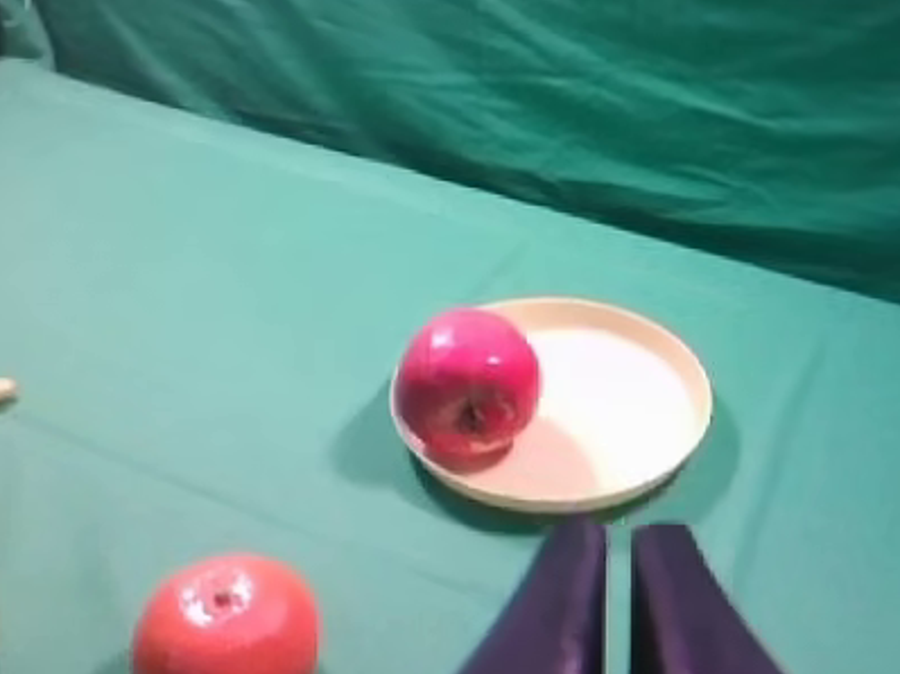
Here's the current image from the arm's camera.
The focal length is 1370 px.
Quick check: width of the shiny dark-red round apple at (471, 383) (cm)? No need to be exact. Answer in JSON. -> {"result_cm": 6}
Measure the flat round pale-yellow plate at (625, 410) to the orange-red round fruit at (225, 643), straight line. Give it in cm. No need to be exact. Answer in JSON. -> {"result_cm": 25}
